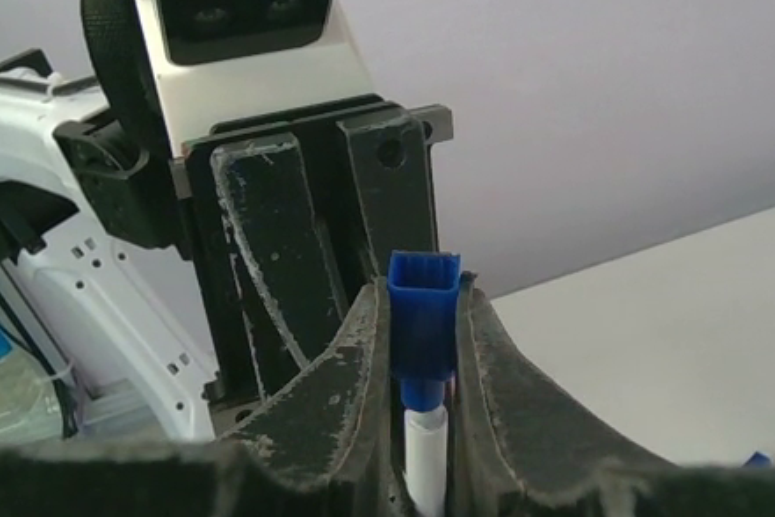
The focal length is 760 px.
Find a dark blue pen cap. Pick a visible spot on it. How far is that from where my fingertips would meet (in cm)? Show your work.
Where the fingertips would meet: pixel (427, 301), depth: about 14.9 cm
Dark blue pen cap: pixel (420, 271), depth: about 14.2 cm
Forward = object depth - fingertip depth = 14.2 - 14.9 = -0.7 cm
Right of the fingertips: about -0.1 cm
Down from the fingertips: about -0.6 cm
Distance = sqrt(forward^2 + right^2 + down^2) = sqrt((-0.7)^2 + (-0.1)^2 + (-0.6)^2) = 0.9 cm
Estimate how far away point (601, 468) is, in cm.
6.9
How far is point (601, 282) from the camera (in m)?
0.828
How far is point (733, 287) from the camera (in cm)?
76.9
